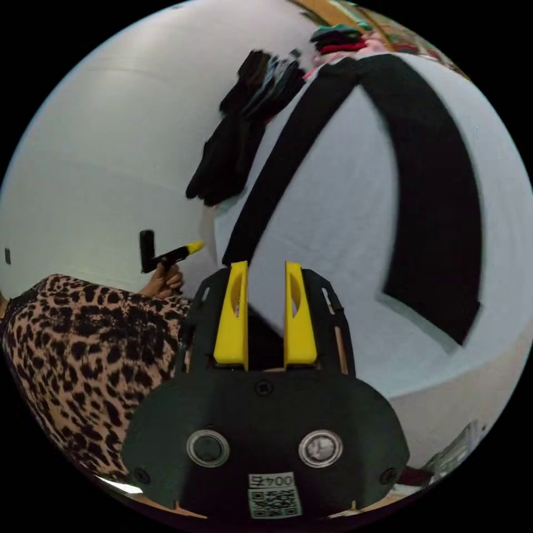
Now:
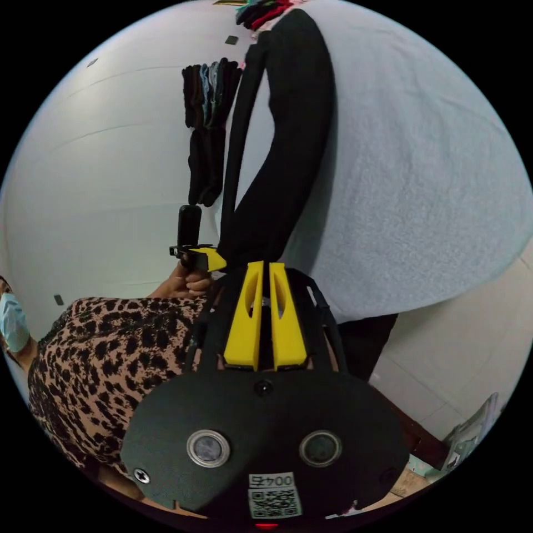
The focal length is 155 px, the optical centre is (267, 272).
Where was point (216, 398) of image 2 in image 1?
on the gripper
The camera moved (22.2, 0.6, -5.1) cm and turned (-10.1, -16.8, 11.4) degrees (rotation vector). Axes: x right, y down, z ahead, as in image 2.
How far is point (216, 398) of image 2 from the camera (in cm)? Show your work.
Match in image 1: it moves with the camera, so can't triangulate
Estimated depth ≈ 4.1 cm
